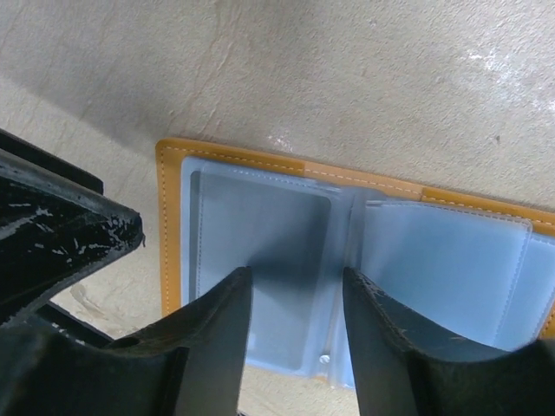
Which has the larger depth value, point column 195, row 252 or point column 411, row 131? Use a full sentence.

Looking at point column 195, row 252 and point column 411, row 131, the one further back is point column 195, row 252.

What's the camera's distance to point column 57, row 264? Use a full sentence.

Point column 57, row 264 appears at a camera distance of 4.0 inches.

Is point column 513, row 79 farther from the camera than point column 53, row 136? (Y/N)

N

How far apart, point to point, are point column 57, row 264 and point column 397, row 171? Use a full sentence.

As the crow flies, point column 57, row 264 to point column 397, row 171 is 4.2 inches.

